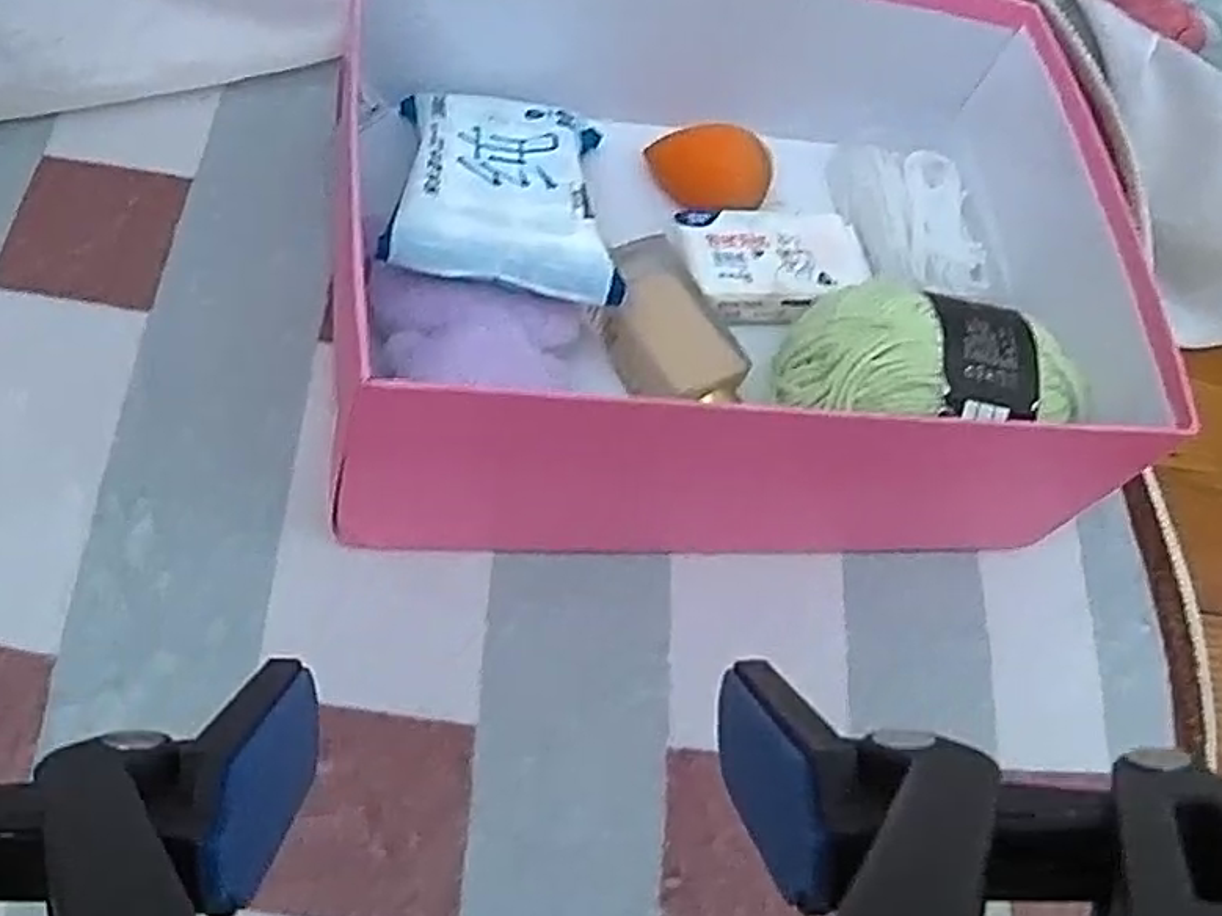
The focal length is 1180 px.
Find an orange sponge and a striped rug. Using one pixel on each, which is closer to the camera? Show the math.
Orange sponge: at (712, 165), depth ≈ 47.0 cm
Striped rug: at (121, 419), depth ≈ 40.0 cm
Compare the depths: 40.0 < 47.0
Closer: striped rug
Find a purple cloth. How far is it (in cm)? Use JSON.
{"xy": [474, 347], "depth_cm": 39.9}
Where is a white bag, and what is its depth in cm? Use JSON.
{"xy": [912, 198], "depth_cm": 48.7}
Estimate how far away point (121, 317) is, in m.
0.421
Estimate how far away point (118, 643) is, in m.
0.358
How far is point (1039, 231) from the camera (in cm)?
44.8
